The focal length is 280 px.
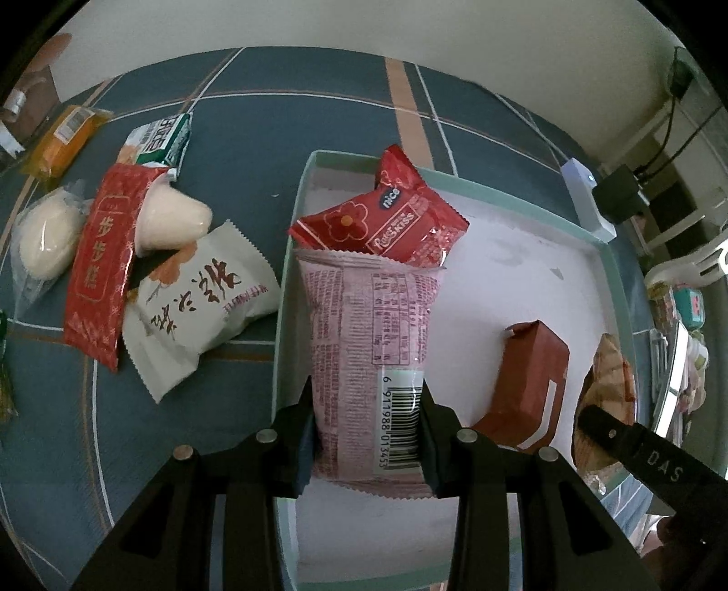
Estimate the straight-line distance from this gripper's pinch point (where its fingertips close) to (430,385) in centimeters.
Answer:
3.9

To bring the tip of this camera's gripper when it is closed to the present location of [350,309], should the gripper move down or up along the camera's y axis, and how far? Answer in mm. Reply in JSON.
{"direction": "up", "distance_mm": 36}

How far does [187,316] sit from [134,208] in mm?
67

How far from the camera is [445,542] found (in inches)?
4.65

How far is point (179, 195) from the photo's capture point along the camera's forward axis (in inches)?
4.51

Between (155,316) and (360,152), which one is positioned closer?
(155,316)

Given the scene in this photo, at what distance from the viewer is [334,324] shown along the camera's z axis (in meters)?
0.091

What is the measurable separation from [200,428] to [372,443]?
0.289ft

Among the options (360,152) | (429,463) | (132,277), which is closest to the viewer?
(429,463)

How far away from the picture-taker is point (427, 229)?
128 mm

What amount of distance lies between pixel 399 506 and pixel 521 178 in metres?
0.301

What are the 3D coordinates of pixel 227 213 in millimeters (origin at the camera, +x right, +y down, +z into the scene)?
(-82, -60, 147)

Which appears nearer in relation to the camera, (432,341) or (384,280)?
(384,280)

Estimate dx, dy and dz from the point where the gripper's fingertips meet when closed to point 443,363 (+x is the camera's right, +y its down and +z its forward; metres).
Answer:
(0.045, -0.006, 0.019)

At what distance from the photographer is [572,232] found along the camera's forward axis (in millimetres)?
190

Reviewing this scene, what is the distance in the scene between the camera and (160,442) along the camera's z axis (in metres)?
0.104

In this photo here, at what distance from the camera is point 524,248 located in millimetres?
193

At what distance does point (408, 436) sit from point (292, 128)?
0.218 m

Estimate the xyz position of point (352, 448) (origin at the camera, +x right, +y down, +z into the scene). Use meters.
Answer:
(-0.003, 0.046, 0.087)

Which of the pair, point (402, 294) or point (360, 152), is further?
point (360, 152)

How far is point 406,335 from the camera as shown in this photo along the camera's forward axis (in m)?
0.090

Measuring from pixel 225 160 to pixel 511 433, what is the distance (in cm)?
24.6

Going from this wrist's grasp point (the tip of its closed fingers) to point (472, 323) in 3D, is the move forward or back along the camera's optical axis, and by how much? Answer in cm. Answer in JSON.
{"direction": "forward", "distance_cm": 3.0}

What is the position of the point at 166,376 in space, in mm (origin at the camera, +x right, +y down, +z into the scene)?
(-90, 29, 103)

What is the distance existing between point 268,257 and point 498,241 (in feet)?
0.526

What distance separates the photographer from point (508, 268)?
7.15 inches

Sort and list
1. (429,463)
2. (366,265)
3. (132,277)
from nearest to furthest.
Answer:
(429,463) → (366,265) → (132,277)
